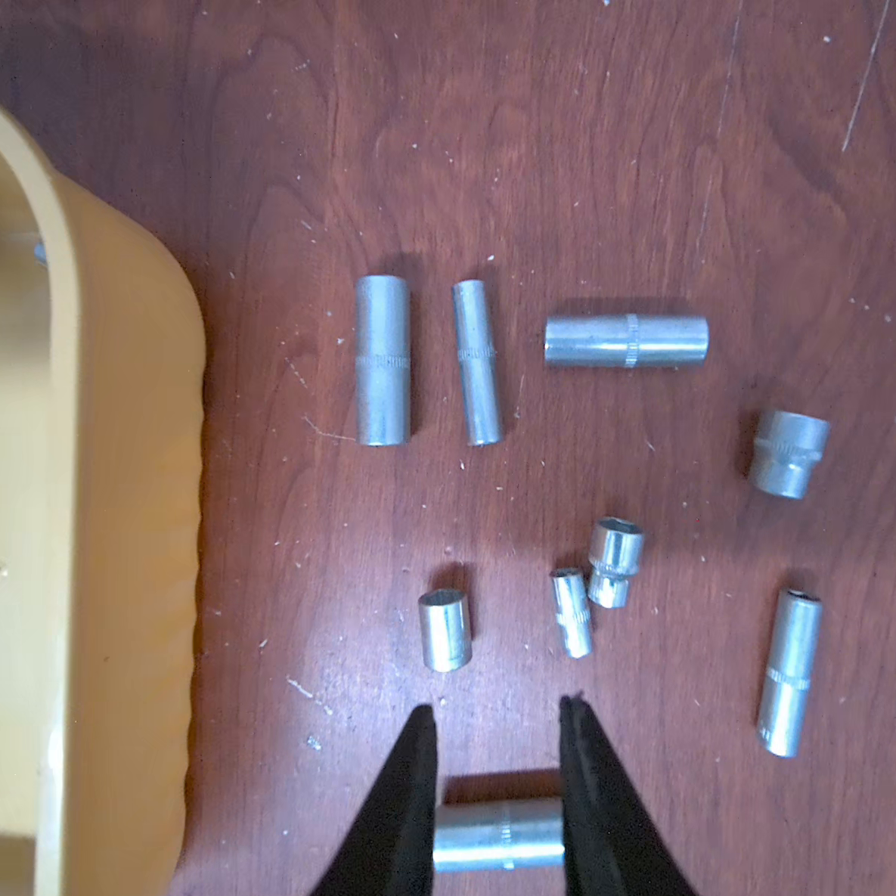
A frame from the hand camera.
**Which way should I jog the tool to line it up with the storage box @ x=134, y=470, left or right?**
Confirmed: left.

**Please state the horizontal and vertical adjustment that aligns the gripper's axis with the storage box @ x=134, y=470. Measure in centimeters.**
Shift 9.6 cm to the left and 2.5 cm up.

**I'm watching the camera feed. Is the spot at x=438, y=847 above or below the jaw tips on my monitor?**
The spot at x=438, y=847 appears below the jaw tips in the image.

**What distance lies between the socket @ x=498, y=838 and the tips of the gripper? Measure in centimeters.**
roughly 8.5 cm

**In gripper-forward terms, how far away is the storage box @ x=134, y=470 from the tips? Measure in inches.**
2.0 in more.

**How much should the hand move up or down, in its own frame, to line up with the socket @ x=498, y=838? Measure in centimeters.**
The up/down move of the end effector in its own frame that lines it up with the socket @ x=498, y=838 is 8.0 cm down.

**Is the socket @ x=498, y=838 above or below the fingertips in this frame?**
The socket @ x=498, y=838 appears below the fingertips in the frame.

